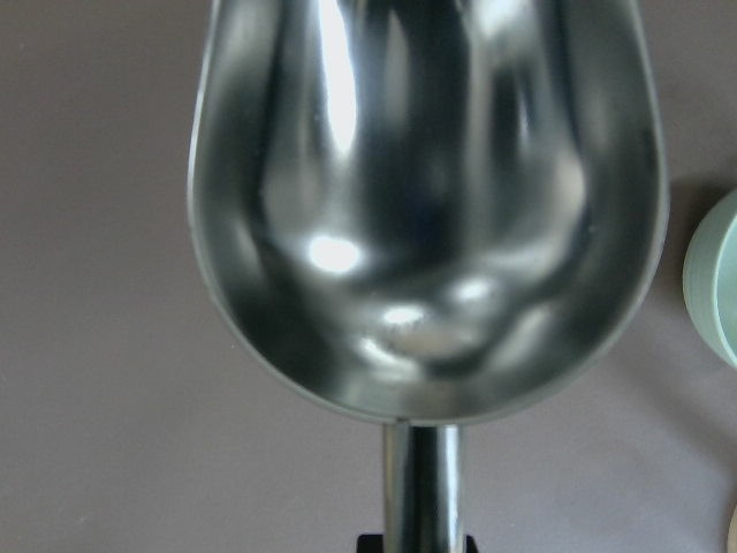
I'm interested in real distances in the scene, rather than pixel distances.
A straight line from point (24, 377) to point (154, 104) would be 169 millimetres long.
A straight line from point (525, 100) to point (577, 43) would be 20 millimetres long.
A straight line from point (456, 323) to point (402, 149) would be 48 millimetres long.
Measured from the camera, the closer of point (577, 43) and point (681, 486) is point (577, 43).
